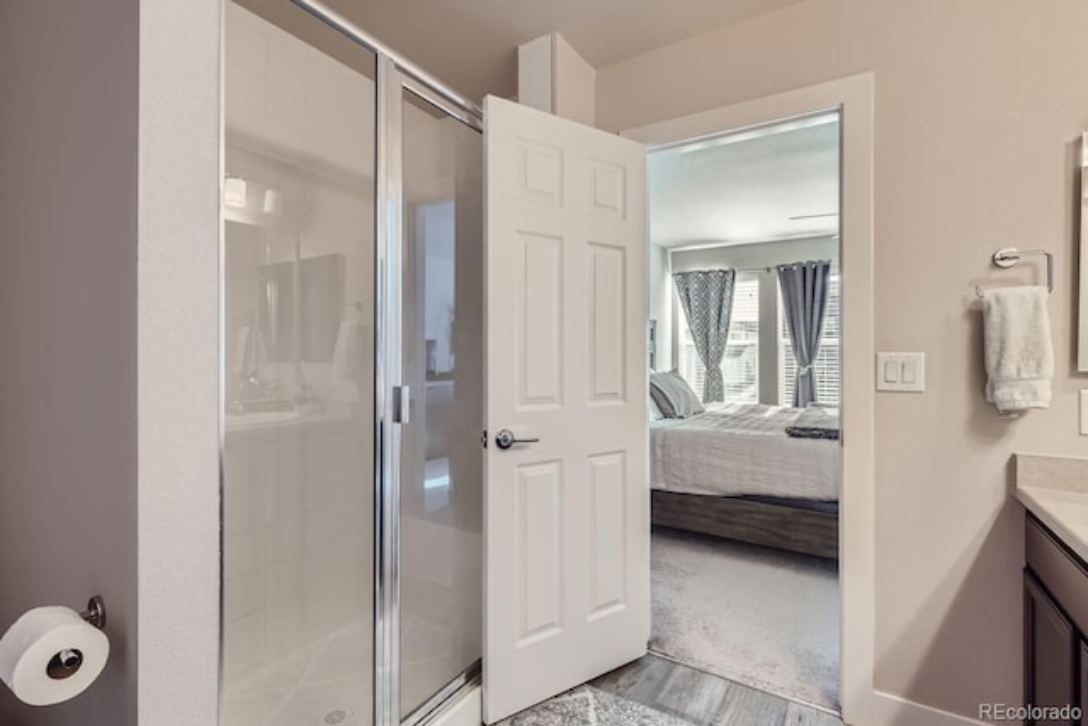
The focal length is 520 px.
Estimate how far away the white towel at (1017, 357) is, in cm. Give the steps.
Opposite edges: (1015, 286), (1021, 412)
Real span ≈ 35.1 cm
Span in pixels = √((1021 - 1015)² + (412 - 286)²) = 126 px
Distance = focal length × real span / span in pixels = 520 × 35.1 / 126 = 144.9 cm
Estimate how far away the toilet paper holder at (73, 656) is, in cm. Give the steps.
Opposite edges: (104, 600), (53, 678)
Real span ≈ 13.0 cm
Span in pixels = √((104 - 53)² + (678 - 600)²) = 93 px
Distance = focal length × real span / span in pixels = 520 × 13.0 / 93 = 72.7 cm
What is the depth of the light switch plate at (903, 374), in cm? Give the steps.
Opposite edges: (876, 372), (924, 372)
Real span ≈ 15.4 cm
Span in pixels = 924 - 876 = 48 px
Distance = focal length × real span / span in pixels = 520 × 15.4 / 48 = 166.8 cm
